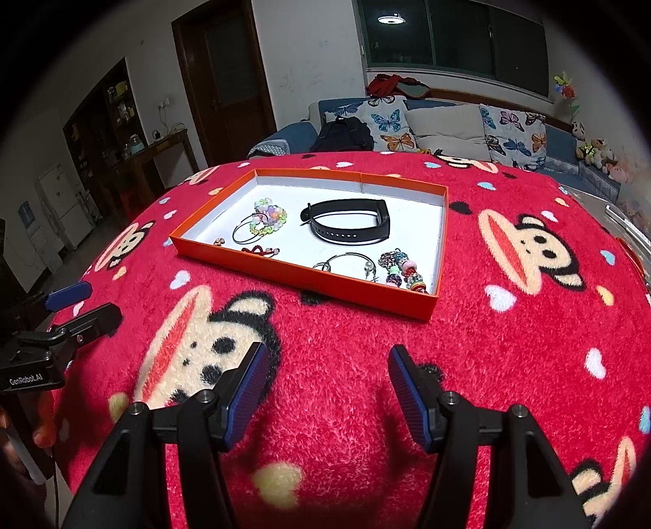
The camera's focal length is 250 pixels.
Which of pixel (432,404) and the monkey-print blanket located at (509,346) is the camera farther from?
The monkey-print blanket located at (509,346).

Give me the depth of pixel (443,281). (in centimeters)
20.5 cm.

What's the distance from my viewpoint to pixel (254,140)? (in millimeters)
2010 mm.

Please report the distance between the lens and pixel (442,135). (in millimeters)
1358 mm.

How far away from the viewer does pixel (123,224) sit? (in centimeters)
205.2 cm.

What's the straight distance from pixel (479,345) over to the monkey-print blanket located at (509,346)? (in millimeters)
26 mm.

